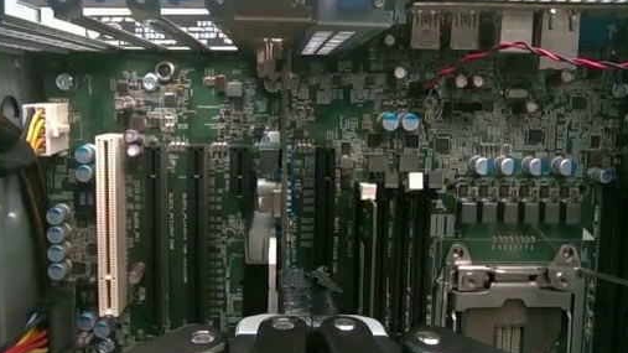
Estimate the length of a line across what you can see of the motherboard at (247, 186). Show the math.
Physical span ≈ 27.4 cm
Edge pixels: (49, 181), (602, 197)
Span in pixels = √((602 - 49)² + (197 - 181)²) = 553 px
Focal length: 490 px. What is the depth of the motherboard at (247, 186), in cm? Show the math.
Depth = focal length · physical span / span in pixels = 490 · 27.4 / 553 = 24.3 cm
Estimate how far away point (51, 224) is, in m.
0.237
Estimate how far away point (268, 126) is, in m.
0.237
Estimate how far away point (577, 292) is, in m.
0.243
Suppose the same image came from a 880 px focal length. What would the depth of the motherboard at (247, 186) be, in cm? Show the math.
Depth = focal length · physical span / span in pixels = 880 · 27.4 / 553 = 43.6 cm
